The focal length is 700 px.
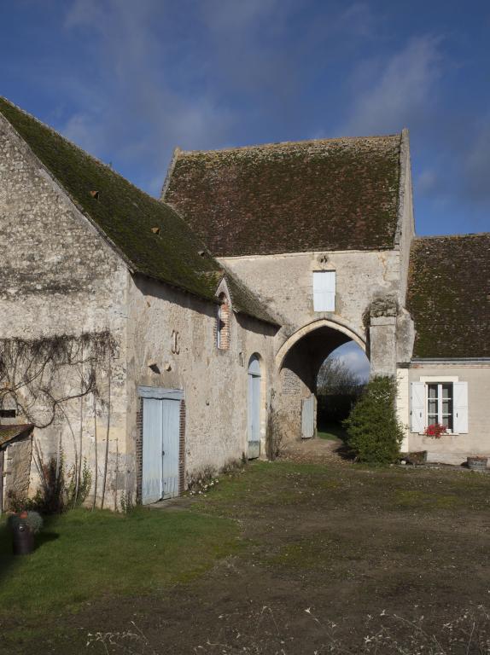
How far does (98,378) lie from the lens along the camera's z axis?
11938 mm

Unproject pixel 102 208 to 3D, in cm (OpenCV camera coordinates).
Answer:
(-278, -233, 1364)

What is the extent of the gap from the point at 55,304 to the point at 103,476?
3.16 metres

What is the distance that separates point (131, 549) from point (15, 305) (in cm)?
545

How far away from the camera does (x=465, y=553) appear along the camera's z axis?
9227 millimetres

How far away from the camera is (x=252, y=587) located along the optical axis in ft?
25.6

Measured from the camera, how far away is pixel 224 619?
671 centimetres

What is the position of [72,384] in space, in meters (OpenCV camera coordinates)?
(-2.97, 0.98, 12.05)

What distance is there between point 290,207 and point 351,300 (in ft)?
12.3

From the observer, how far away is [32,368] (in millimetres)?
12312

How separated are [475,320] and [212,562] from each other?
13.2 meters

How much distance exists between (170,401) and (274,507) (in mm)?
2806

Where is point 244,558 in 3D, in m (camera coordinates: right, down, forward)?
(-0.01, 3.00, 9.07)

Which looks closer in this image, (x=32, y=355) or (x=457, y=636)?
(x=457, y=636)

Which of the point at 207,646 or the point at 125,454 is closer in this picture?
the point at 207,646

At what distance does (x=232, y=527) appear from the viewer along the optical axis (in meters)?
10.9

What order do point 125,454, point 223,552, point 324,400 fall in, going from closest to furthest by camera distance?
1. point 223,552
2. point 125,454
3. point 324,400

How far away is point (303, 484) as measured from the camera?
15164 millimetres

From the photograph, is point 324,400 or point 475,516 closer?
point 475,516

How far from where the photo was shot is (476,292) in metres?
20.5

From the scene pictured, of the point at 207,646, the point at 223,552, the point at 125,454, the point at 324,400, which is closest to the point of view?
the point at 207,646

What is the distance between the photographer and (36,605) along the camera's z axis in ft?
23.5

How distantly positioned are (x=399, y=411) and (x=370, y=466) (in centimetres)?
197
